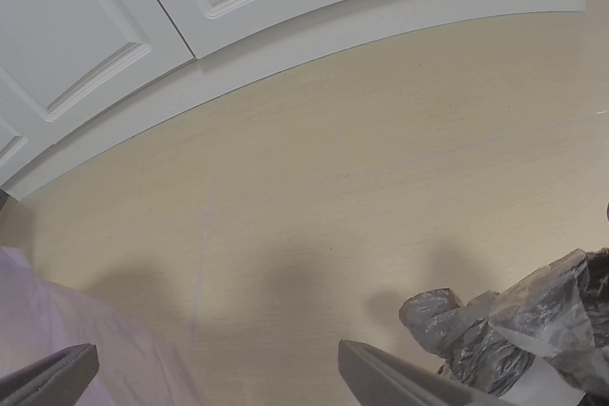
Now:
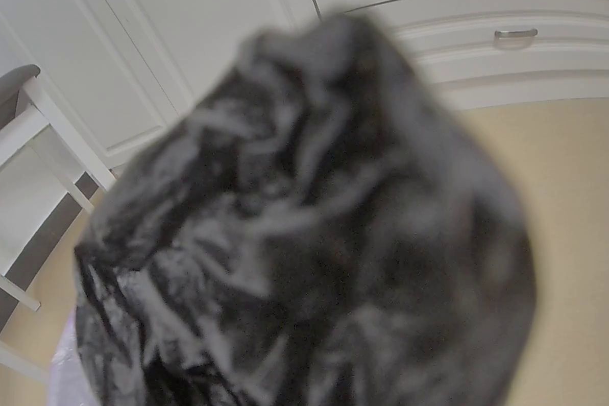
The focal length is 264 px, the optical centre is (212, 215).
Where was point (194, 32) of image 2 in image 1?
[4, 21]
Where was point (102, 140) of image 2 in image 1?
out of view
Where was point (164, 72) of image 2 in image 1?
out of view
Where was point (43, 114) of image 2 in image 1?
out of view
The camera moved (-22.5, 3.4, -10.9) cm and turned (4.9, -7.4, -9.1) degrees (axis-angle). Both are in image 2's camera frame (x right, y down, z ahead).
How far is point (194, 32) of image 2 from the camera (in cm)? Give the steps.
Match in image 1: (4, 21)
Lens distortion: too large to triangulate
Estimated depth ≈ 50.0 cm
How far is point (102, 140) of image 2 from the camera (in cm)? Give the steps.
Match in image 1: out of view, so can't triangulate
Estimated depth ≈ 82.5 cm
